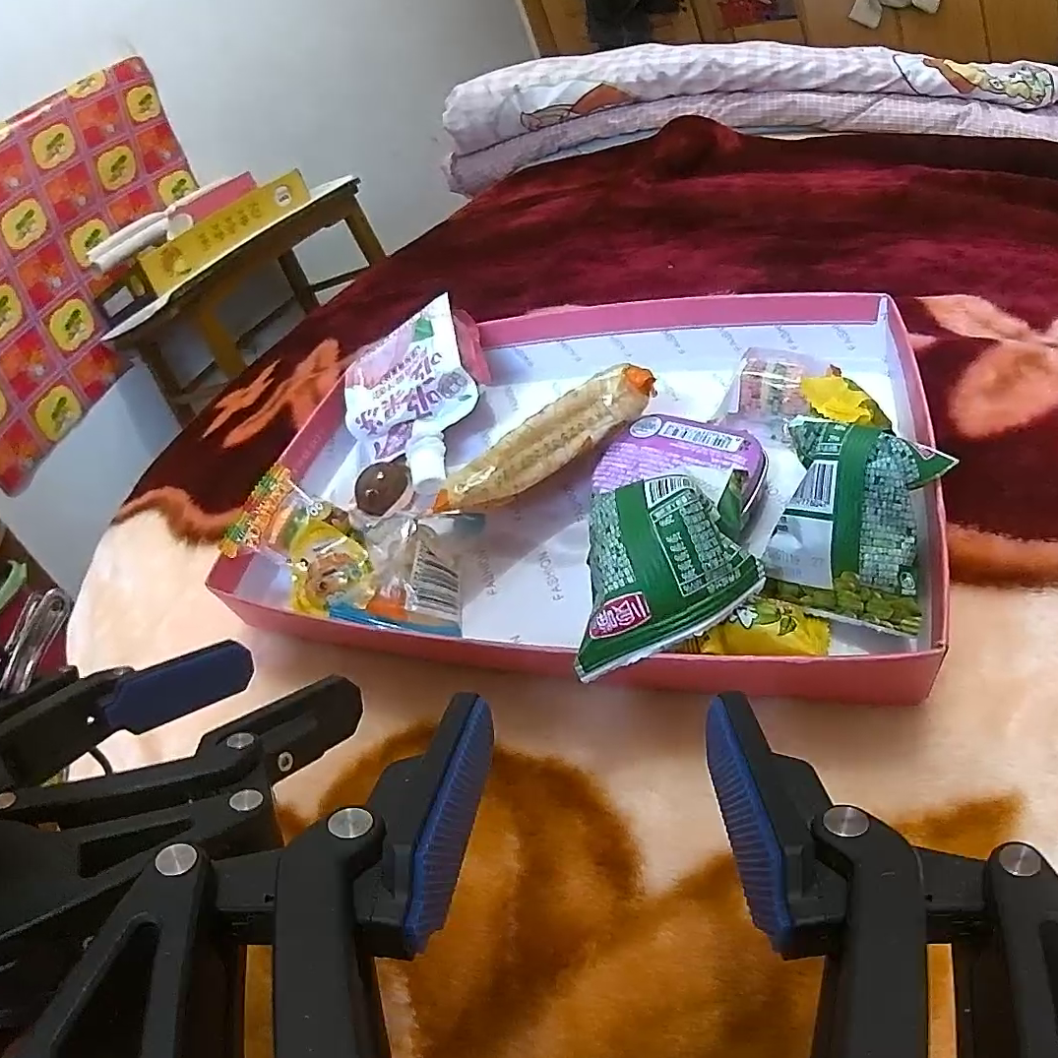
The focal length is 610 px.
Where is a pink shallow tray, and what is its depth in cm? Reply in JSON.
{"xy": [798, 671], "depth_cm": 14.5}
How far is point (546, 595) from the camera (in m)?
0.213
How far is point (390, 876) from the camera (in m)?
0.069
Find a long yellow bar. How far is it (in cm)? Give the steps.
Position in the image: (547, 451)
Opposite edges: (445, 510), (652, 373)
Span in pixels = √((652 - 445)² + (510 - 373)²) = 248 px
Physical span ≈ 9.1 cm
Distance from the camera = focal length × physical span / span in pixels = 610 × 9.1 / 248 = 22.4 cm
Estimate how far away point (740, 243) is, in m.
0.394
